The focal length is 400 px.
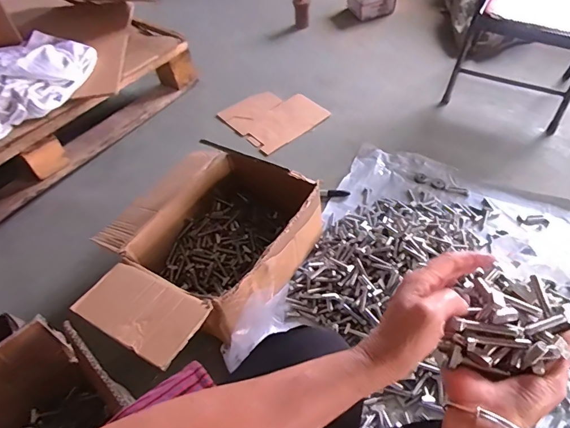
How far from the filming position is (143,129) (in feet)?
4.109

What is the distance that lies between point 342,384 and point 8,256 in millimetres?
1043

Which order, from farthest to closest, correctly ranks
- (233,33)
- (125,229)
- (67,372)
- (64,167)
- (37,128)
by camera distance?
1. (233,33)
2. (64,167)
3. (37,128)
4. (125,229)
5. (67,372)

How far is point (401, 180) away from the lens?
1052 mm

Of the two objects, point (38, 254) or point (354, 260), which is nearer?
point (354, 260)

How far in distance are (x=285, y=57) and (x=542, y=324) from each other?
1317 mm

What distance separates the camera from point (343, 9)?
1.652 meters

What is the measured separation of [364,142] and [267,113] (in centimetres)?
33.3

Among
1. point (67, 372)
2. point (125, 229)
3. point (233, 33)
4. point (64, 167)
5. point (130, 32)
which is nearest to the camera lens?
point (67, 372)

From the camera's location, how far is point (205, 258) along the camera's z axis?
834 mm

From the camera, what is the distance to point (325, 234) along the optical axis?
95.4 centimetres

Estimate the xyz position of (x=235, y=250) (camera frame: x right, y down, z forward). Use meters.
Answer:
(-0.103, 0.077, 0.850)

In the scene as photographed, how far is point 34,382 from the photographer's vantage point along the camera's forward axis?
2.008 feet

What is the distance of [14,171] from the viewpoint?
1.060m

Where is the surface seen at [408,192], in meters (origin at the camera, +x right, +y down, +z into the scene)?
(0.320, -0.056, 1.028)

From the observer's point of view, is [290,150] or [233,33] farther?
[233,33]

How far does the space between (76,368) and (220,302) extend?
9.91 inches

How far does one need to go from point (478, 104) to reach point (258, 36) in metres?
0.847

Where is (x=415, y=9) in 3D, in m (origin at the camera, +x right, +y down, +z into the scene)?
(0.544, -0.849, 1.656)

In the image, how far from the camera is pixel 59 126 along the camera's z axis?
1051mm

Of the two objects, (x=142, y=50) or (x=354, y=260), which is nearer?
(x=354, y=260)

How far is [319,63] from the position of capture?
1.419m

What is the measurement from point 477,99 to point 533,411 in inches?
42.65
